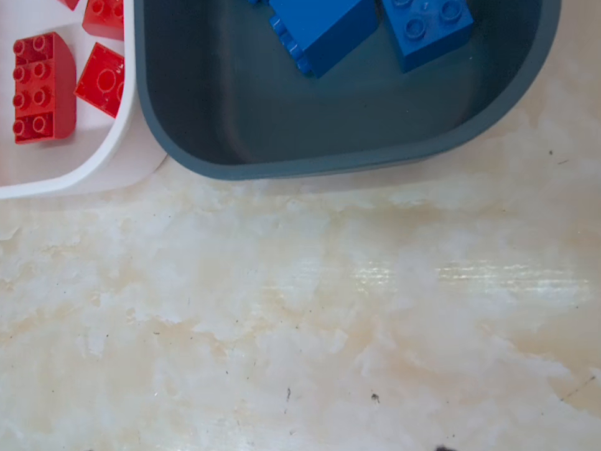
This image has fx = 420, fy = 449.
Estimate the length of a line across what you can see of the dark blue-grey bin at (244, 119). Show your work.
Actual span ≈ 16.3 cm
Edge pixels: (136, 29), (555, 29)
Span in pixels = 555 - 136 = 419 px
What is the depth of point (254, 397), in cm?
23.2
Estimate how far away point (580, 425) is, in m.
0.182
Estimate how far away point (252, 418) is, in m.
0.232
